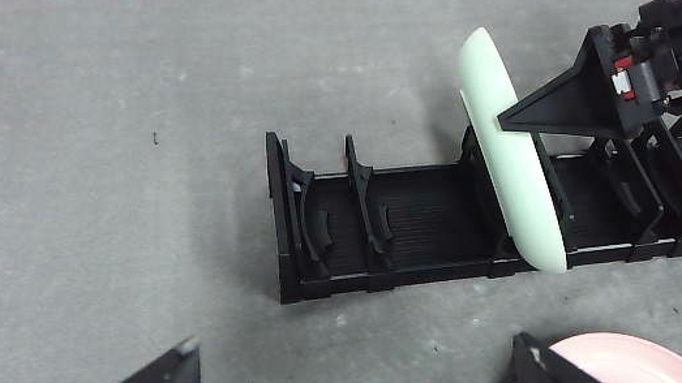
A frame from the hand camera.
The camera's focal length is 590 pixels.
The horizontal offset in the image from the tool tip to the pink plate seen at column 637, row 368 is 22.0 cm to the right.
The horizontal offset in the image from the tool tip to the black rack seen at column 367, row 228 is 0.6 cm to the right.
For the arm to point straight at the pink plate seen at column 637, row 368, its up/down shift in the gripper's own frame is 21.0 cm down.
Moving straight along its axis, the tool tip reaches the level of the pink plate seen at column 637, row 368 after 29.5 cm.
